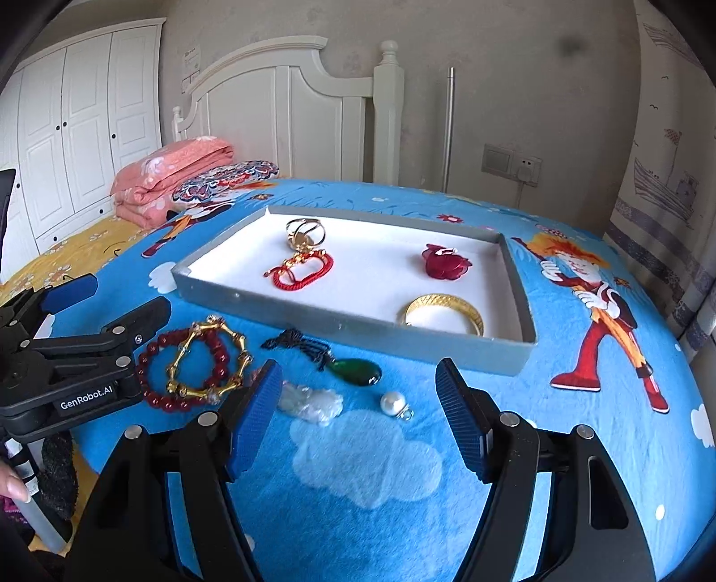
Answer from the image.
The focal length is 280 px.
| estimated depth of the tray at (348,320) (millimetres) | 167 |
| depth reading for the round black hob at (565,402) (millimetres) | no round black hob visible |
